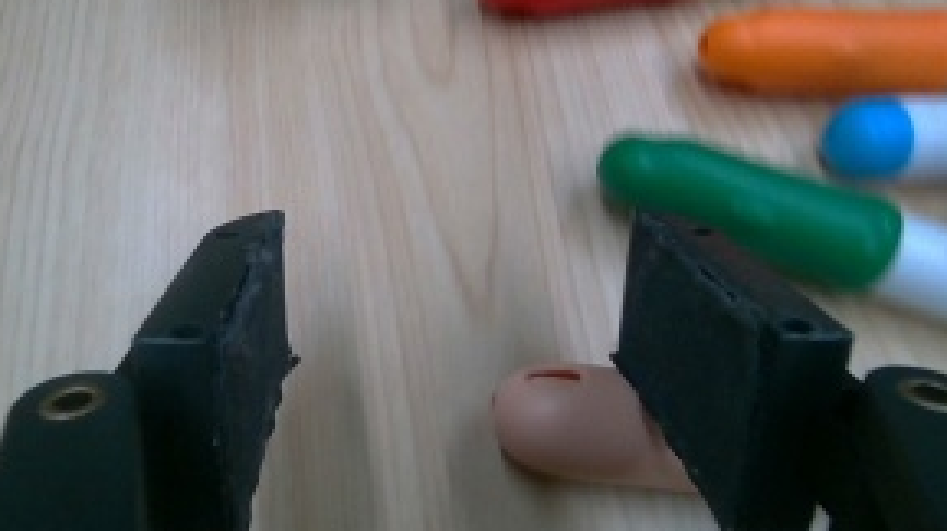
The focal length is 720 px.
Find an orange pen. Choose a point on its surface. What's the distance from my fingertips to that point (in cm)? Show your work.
Where the fingertips would meet: at (451, 255), depth: about 11.2 cm
Orange pen: at (830, 50), depth: about 13.2 cm
Forward = object depth - fingertip depth = 13.2 - 11.2 = 2.0 cm
Right of the fingertips: about 7.3 cm
Down from the fingertips: about -3.7 cm
Total distance = sqrt(forward^2 + right^2 + down^2) = sqrt(2.0^2 + 7.3^2 + (-3.7)^2) = 8.4 cm
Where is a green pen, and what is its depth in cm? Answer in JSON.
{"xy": [755, 211], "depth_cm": 11.6}
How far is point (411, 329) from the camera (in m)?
0.120
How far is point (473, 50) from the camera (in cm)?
14.8
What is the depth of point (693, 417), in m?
0.076
